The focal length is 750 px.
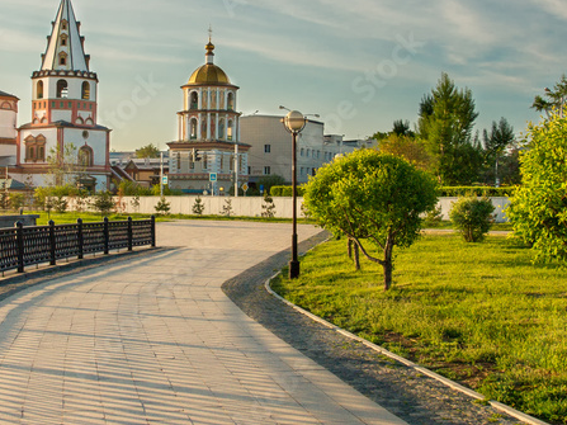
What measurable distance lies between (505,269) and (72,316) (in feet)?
27.9

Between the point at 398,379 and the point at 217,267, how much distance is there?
35.9 ft

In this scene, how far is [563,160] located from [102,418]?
460 cm

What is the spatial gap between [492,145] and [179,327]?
5982 cm

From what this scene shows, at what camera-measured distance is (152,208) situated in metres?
49.2

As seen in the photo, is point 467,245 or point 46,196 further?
point 46,196

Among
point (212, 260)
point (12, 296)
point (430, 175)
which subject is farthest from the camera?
point (212, 260)

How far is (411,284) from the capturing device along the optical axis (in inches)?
534

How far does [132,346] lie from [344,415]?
119 inches

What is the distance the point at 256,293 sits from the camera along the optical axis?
1340 cm

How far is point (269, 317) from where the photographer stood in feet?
35.1

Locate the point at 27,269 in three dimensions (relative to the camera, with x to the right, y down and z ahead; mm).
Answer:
(-5667, 1267, 16329)

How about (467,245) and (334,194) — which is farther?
(467,245)

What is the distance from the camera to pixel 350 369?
752 cm

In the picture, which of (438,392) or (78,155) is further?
(78,155)

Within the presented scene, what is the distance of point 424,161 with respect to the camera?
174 ft

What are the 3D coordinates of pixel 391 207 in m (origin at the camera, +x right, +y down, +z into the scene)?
(1.82, -0.11, 13.27)

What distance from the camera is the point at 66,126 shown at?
6973cm

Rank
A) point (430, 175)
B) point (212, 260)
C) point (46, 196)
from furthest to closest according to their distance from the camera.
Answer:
1. point (46, 196)
2. point (212, 260)
3. point (430, 175)

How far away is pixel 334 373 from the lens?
287 inches

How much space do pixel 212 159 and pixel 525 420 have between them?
214ft

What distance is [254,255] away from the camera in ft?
69.2

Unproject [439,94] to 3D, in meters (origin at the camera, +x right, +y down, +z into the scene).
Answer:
(11.03, -8.50, 54.69)
